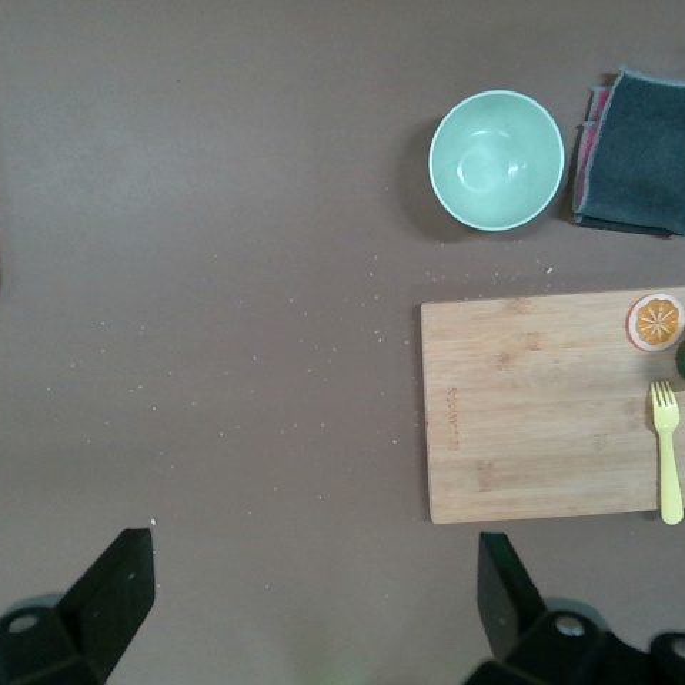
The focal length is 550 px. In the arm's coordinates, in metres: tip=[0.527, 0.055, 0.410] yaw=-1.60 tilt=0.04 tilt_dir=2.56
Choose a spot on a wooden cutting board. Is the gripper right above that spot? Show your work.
Wooden cutting board: at (535, 381)
Spot straight below the gripper: (352, 341)
Gap right in the image ~ 0.186 m
Gap up in the image ~ -0.043 m
Image right, in the arm's axes = (cos(yaw), sin(yaw)) = (cos(-1.60), sin(-1.60)) = (-0.029, -1.000)
Image up, in the arm's axes = (-sin(yaw), cos(yaw)) = (1.000, -0.029)
Move = gap right * image right + gap up * image up = 0.186 * (-0.029, -1.000) + (-0.043) * (1.000, -0.029) = (-0.048, -0.185) m
Goal = tip + move = (0.527, 0.055) + (-0.048, -0.185) = (0.479, -0.130) m
Distance to move = sqrt((-0.048)**2 + (-0.185)**2) = 0.191 m
Lined up (within 0.02 m)? 0.191 >= 0.02, so no
